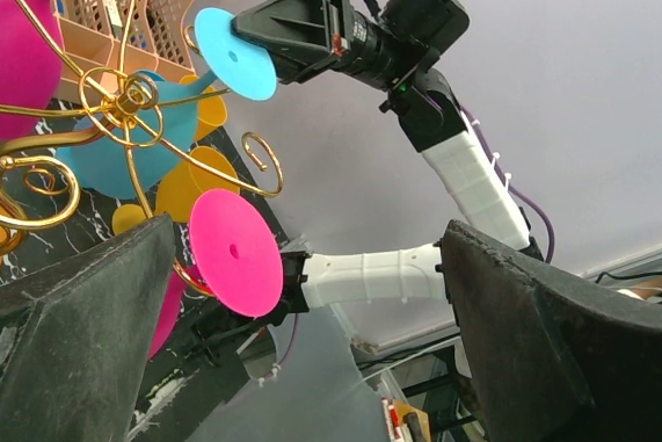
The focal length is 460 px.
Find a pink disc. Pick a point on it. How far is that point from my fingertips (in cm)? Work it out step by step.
Where the fingertips would meet: pixel (305, 229), depth ~ 14.9 cm
Pink disc: pixel (233, 244), depth ~ 25.7 cm
Forward = object depth - fingertip depth = 25.7 - 14.9 = 10.8 cm
Right of the fingertips ~ -4.2 cm
Down from the fingertips ~ 2.2 cm
Total distance = sqrt(forward**2 + right**2 + down**2) = sqrt(10.8**2 + (-4.2)**2 + 2.2**2) = 11.8 cm
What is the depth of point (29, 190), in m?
0.537
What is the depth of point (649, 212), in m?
0.714
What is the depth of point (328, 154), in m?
0.911
